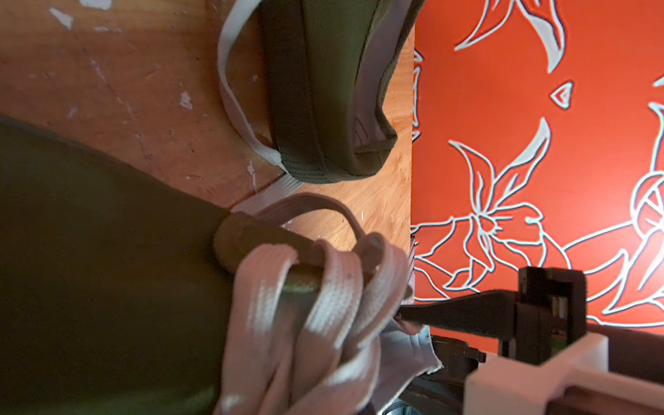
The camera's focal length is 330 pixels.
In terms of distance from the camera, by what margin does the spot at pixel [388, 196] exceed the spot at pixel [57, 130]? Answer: 38.6cm
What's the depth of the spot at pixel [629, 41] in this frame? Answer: 50.5cm
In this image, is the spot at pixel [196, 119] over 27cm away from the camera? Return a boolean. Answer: False
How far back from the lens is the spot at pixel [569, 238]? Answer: 62.2cm
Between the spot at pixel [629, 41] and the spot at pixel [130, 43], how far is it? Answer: 69.7cm
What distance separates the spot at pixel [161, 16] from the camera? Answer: 12.7cm
